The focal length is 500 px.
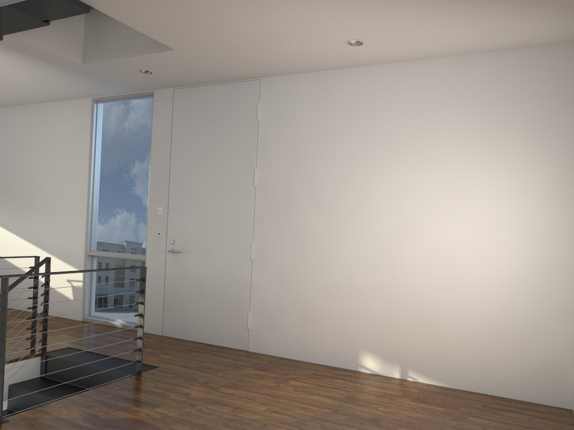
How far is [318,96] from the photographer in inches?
148

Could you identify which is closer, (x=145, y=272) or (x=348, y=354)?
(x=145, y=272)

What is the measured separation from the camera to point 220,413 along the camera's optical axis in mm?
2636

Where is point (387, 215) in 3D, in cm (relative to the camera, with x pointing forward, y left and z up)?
(349, -71, 9)

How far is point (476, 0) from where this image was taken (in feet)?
8.26

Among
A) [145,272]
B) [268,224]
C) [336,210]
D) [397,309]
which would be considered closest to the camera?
[145,272]

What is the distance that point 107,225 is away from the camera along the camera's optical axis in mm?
4831

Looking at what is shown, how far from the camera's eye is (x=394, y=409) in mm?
2815

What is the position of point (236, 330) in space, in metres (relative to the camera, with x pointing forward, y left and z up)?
(4.04, 0.41, -0.84)

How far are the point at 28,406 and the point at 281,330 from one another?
1810mm

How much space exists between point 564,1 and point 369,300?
2111mm

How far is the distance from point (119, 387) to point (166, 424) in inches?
25.5

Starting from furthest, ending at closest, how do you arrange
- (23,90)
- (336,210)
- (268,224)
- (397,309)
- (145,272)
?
(23,90) → (268,224) → (336,210) → (397,309) → (145,272)

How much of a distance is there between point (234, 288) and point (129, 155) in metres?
1.72

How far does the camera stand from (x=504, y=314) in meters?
3.13

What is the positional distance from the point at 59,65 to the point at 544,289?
3.85m

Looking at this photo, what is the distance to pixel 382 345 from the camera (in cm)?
349

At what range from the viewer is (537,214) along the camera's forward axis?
306 cm

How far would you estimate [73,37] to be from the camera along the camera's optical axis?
12.4 ft

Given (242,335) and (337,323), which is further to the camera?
(242,335)

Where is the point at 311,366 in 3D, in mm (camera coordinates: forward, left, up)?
(3627, -182, -1012)

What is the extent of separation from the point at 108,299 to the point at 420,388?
10.1ft

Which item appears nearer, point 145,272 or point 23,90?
point 145,272
